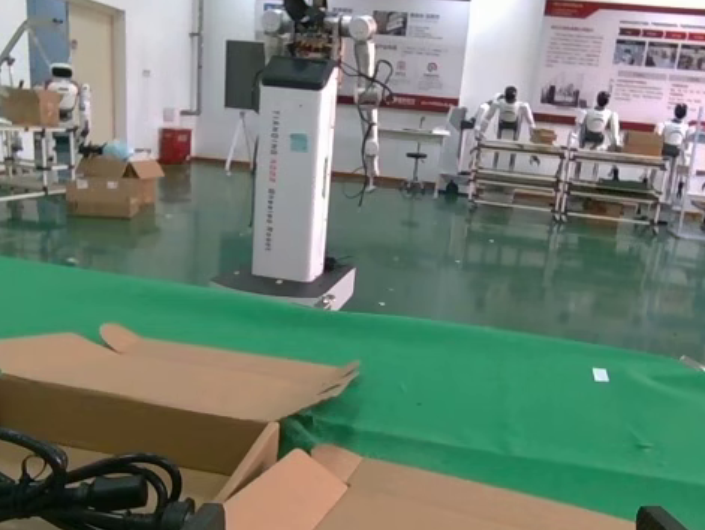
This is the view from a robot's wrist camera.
In this photo, of the spot at pixel [638, 325] and the spot at pixel [20, 184], the one closer to the camera is the spot at pixel [638, 325].
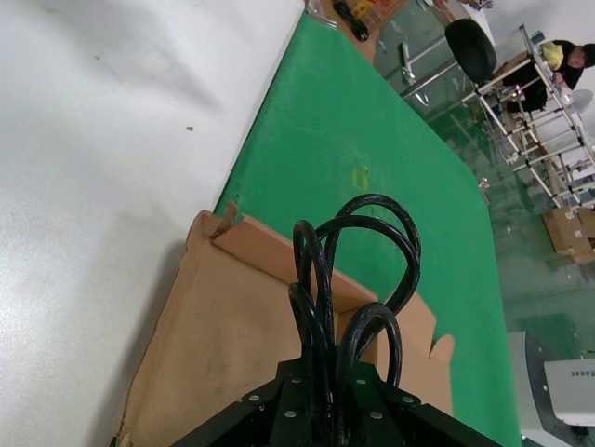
In this photo, of the spot at pixel [511, 51] and the spot at pixel [267, 115], the one closer to the camera is the spot at pixel [267, 115].
